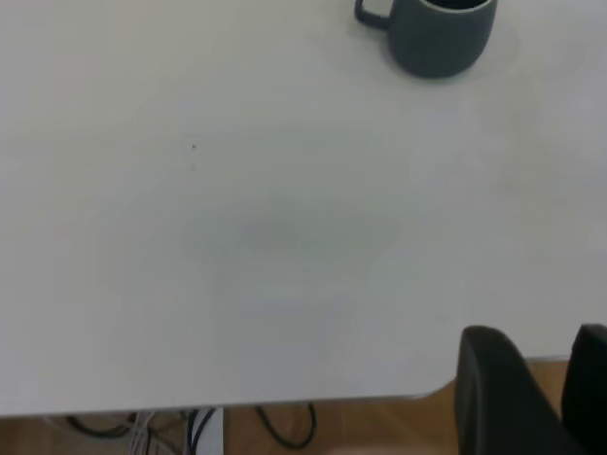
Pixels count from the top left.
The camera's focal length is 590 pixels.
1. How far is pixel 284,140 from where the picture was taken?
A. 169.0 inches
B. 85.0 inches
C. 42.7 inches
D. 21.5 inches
D. 21.5 inches
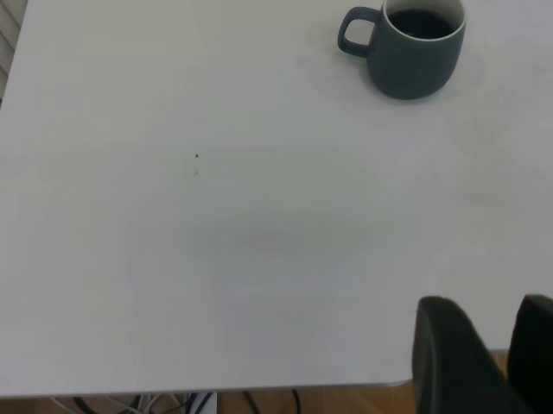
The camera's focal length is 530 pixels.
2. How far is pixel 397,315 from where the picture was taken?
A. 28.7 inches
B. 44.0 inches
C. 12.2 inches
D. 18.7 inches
D. 18.7 inches
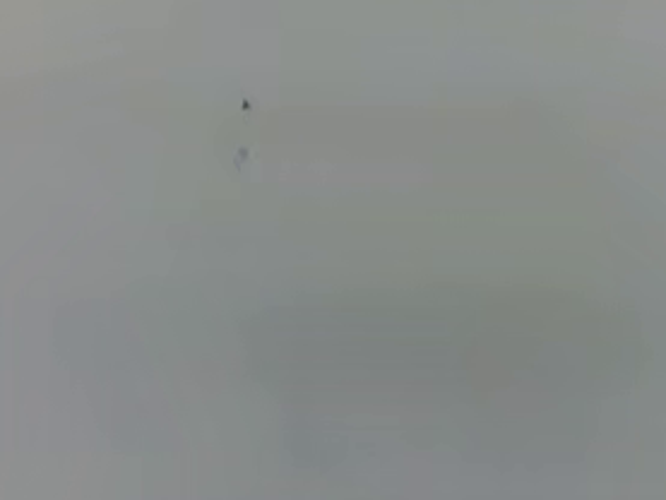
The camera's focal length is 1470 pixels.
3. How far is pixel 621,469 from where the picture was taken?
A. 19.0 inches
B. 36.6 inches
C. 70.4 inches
A. 19.0 inches
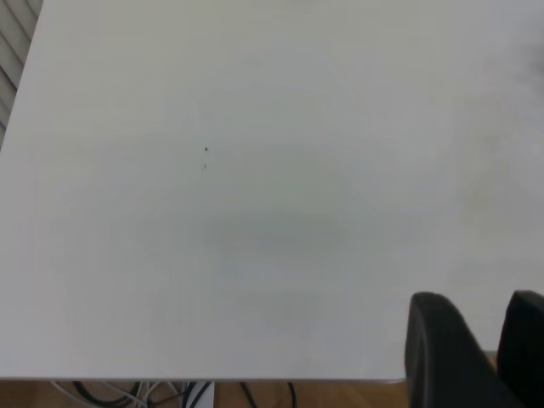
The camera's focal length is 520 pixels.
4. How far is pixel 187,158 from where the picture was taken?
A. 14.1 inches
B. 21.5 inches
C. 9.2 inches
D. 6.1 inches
B. 21.5 inches
